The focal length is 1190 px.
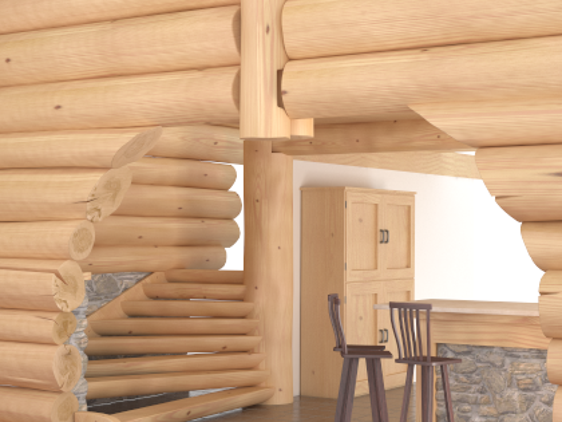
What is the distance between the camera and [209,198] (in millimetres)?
14254

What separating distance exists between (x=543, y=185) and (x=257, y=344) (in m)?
5.72

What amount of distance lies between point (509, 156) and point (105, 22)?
387cm

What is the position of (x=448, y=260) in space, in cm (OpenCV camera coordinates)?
(243, 72, 1732)

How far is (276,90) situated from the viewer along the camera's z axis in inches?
357

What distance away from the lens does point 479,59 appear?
819cm

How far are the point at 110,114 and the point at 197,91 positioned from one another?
0.93 metres

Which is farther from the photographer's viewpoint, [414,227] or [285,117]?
[414,227]

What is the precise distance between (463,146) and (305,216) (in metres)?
2.44

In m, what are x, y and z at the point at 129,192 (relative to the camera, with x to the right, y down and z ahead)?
(-1.68, -0.21, 13.03)

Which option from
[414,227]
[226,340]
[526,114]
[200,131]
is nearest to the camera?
[526,114]

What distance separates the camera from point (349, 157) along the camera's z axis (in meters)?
14.8

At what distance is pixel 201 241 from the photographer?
1421cm

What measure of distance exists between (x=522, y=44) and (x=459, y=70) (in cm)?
45

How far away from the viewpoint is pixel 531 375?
32.0 ft

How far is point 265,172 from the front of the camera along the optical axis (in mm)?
13039

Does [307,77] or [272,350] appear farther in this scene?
[272,350]

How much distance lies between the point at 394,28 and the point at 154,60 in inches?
86.4

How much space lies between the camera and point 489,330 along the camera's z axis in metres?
9.88

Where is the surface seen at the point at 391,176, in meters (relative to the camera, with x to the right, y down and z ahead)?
(1.45, -0.46, 15.77)

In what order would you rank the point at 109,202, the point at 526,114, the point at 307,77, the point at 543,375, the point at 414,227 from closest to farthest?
1. the point at 526,114
2. the point at 307,77
3. the point at 543,375
4. the point at 109,202
5. the point at 414,227

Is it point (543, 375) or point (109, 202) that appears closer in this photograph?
point (543, 375)

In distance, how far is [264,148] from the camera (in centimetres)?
1301
